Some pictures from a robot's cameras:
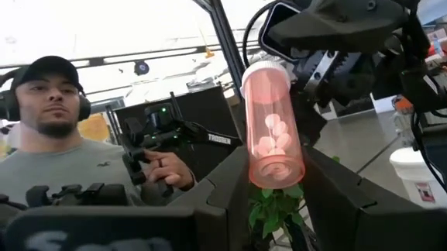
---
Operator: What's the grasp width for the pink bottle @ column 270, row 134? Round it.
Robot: 2 cm.
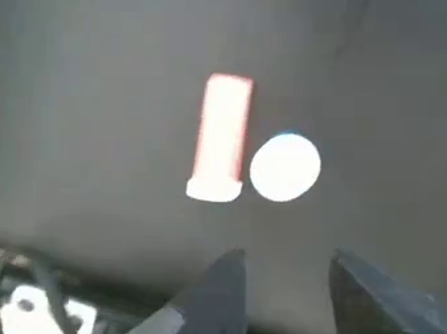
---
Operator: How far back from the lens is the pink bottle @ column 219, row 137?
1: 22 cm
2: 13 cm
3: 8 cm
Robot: 1
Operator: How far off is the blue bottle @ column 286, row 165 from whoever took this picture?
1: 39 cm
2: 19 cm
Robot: 2
